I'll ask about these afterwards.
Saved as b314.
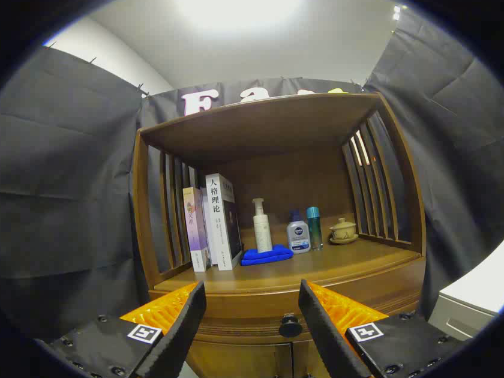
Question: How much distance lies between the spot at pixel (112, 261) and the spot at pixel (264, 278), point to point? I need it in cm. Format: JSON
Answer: {"result_cm": 70.8}

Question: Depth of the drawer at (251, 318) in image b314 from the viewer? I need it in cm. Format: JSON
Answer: {"result_cm": 26.8}

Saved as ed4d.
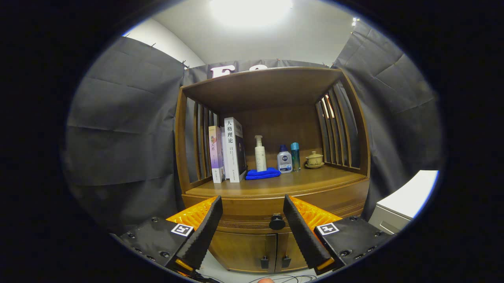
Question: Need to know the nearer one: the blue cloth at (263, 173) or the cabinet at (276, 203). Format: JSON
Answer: {"result": "cabinet"}

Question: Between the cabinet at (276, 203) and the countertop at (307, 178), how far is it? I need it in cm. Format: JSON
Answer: {"result_cm": 17.2}

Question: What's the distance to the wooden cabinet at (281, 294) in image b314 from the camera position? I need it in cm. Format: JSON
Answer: {"result_cm": 27.1}

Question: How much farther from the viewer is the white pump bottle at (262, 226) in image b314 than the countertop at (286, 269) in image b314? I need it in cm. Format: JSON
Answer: {"result_cm": 16.4}

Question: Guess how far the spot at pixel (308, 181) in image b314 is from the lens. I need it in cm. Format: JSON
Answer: {"result_cm": 66.1}

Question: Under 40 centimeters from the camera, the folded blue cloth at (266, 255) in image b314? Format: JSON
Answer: {"result": false}

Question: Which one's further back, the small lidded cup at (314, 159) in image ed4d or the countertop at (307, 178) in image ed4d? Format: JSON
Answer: {"result": "small lidded cup"}

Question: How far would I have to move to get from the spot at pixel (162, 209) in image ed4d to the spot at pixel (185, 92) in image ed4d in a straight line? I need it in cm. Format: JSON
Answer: {"result_cm": 79.7}

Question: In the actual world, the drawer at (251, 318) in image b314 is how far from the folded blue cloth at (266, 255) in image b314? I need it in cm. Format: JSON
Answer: {"result_cm": 21.7}

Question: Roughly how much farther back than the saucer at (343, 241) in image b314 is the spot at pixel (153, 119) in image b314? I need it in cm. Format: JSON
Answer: {"result_cm": 59.6}

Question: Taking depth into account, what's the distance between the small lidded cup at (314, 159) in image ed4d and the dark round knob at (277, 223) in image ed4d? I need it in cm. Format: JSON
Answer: {"result_cm": 38.1}

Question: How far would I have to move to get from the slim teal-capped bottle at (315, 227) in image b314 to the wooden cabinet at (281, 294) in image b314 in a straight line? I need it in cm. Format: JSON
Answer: {"result_cm": 31.0}

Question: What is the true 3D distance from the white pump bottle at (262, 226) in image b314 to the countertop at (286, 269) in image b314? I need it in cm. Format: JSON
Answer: {"result_cm": 18.7}

